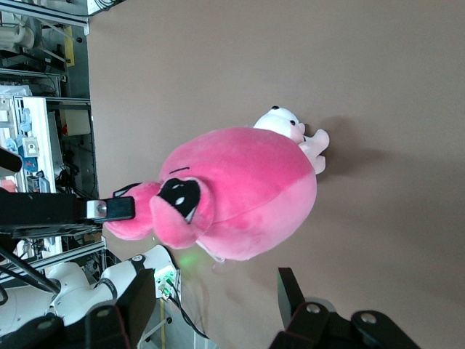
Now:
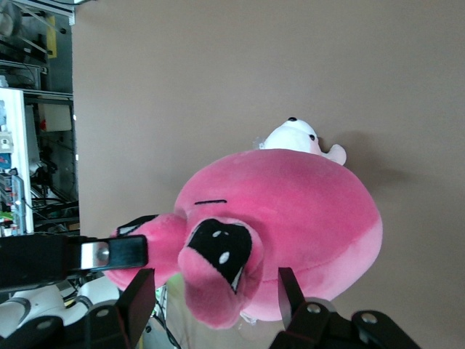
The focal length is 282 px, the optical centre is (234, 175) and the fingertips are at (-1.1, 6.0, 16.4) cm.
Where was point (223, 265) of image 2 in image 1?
[179, 205]
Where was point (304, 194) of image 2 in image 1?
[245, 157]
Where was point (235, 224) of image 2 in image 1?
[189, 180]
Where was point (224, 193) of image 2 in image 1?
[188, 162]
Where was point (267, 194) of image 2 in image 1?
[217, 159]
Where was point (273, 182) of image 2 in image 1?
[222, 150]
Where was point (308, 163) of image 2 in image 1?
[253, 135]
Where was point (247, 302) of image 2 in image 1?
[199, 231]
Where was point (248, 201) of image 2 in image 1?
[203, 165]
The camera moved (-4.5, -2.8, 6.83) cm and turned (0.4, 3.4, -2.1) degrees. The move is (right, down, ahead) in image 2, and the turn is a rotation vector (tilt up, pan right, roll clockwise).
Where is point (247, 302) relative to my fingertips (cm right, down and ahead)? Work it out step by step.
Same point in image 1: (199, 231)
Lens distortion: small
With the camera's turn undone = (199, 231) rotated by (-0.4, -3.4, 2.1) degrees = (180, 232)
Parallax in y = 232 - 302 = -70 px
Pixels from centre = 232 - 175 = 57 px
Depth = (focal length * move down - pixels from centre * move ahead) / parallax = (282 * (-2.8) - 57 * 6.83) / (-70) = (-789.6 - 389.31) / (-70) = -1178.91 / (-70) = 16.8 cm
Right of the camera = (x - centre x) * depth / focal length = (247 - 234) * 16.8 / 282 = 0.8 cm
Down from the camera = (y - centre y) * depth / focal length = (302 - 175) * 16.8 / 282 = 7.6 cm
From the fingertips = (right, down, depth) - fingertips = (0.8, 7.6, 16.8) - (-1.1, 6.0, 16.4) = (1.9, 1.6, 0.4) cm
Between the fingers? maybe
